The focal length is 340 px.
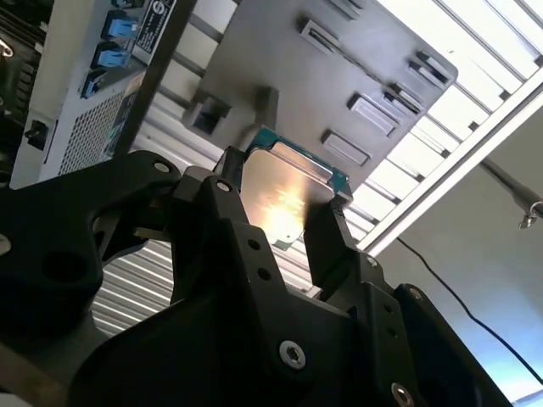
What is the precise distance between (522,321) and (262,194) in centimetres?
226.8

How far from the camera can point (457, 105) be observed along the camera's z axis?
1.177 ft

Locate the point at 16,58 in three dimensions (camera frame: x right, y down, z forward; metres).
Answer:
(-0.250, -0.142, 0.326)

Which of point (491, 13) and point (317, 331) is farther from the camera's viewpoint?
point (491, 13)

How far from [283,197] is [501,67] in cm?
33.0

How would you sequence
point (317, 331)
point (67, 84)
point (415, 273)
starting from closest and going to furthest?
1. point (317, 331)
2. point (67, 84)
3. point (415, 273)

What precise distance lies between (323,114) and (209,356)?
330mm

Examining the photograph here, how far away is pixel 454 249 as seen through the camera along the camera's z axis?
1545mm

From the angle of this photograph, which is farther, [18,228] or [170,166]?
[170,166]

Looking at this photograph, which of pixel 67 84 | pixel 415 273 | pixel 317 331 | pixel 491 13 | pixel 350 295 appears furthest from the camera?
pixel 415 273

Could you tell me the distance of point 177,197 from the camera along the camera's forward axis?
102 millimetres

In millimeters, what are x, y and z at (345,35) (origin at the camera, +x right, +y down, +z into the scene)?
(72, -161, 319)

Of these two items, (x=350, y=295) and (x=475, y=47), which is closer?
(x=350, y=295)

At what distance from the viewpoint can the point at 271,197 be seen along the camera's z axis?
0.143 m

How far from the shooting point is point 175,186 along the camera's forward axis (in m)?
0.105

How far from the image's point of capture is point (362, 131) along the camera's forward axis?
0.369 meters

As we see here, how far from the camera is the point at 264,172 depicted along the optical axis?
13.5 cm

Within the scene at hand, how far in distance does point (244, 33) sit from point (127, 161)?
272mm

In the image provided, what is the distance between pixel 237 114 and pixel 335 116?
4.20 inches

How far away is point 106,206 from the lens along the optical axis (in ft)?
0.263

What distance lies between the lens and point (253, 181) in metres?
0.138

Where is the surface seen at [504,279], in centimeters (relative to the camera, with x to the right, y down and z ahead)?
(115.6, 37.9, 164.4)
